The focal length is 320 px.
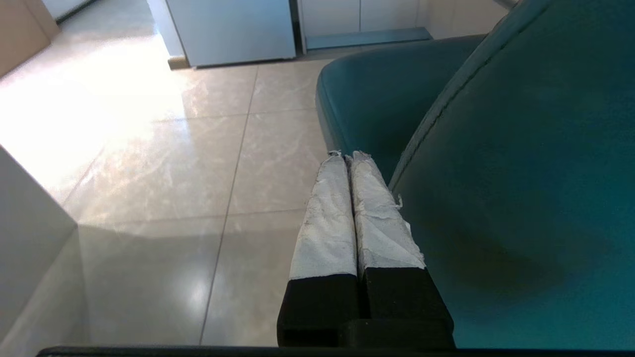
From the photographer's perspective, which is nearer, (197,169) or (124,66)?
(197,169)

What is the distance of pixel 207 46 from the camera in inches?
70.56

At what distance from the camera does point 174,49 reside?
72.16 inches

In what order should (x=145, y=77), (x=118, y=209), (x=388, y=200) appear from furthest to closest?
(x=145, y=77)
(x=118, y=209)
(x=388, y=200)

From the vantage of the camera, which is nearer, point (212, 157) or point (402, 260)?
point (402, 260)

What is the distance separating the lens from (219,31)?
173.8 cm

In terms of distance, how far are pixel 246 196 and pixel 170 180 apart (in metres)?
0.322

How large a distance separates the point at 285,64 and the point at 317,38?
0.823ft

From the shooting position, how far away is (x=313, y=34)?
6.128 ft

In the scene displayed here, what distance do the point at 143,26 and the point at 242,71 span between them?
1307mm

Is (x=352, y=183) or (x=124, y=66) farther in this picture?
(x=124, y=66)

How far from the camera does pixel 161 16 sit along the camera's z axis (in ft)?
5.542

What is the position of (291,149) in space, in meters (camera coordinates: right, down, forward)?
(-0.104, -0.133, 1.314)

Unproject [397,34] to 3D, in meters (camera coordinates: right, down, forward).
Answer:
(0.471, -0.863, 1.877)

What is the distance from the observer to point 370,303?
0.237ft

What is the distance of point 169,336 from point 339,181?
876mm

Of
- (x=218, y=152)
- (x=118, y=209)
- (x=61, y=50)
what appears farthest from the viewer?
(x=61, y=50)

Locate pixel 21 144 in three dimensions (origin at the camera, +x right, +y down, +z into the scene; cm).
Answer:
(-134.1, -17.2, 145.3)

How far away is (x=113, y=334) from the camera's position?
2.677 ft

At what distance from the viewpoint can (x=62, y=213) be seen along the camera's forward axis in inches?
40.77

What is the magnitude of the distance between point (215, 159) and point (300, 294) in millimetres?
1290

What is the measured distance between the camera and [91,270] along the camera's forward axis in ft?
3.128

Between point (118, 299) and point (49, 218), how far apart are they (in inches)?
14.24
